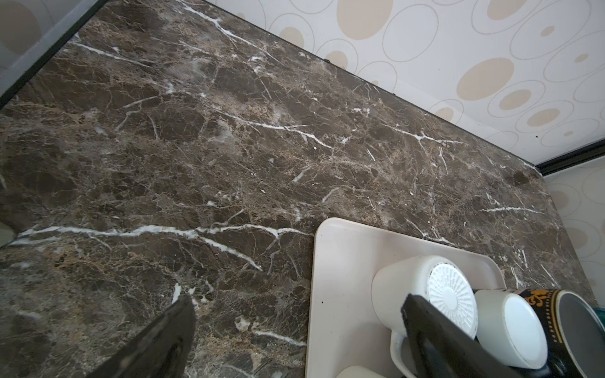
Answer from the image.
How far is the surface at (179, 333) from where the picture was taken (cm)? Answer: 8.3 centimeters.
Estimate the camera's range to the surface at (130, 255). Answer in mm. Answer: 219 millimeters.
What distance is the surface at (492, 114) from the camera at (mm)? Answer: 571 millimeters.
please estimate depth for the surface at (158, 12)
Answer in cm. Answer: 34.8 centimeters.
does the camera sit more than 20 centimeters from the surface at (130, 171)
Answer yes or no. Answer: Yes.
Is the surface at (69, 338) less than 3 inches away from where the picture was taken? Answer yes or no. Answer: No.
